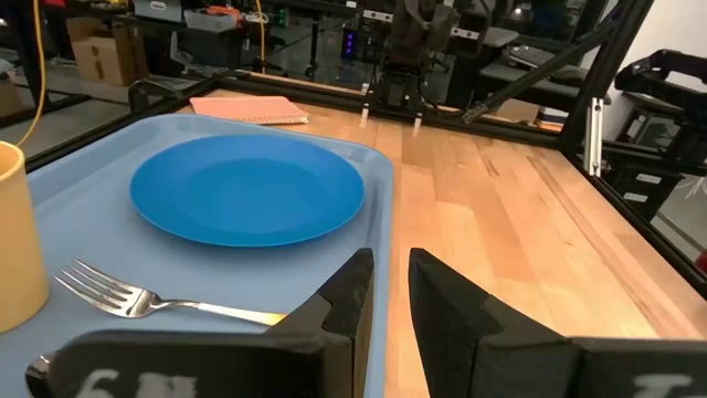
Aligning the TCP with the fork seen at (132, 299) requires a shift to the left.
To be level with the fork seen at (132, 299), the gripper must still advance 126 millimetres.
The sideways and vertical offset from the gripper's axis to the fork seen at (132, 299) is 177 millimetres left and 101 millimetres down.
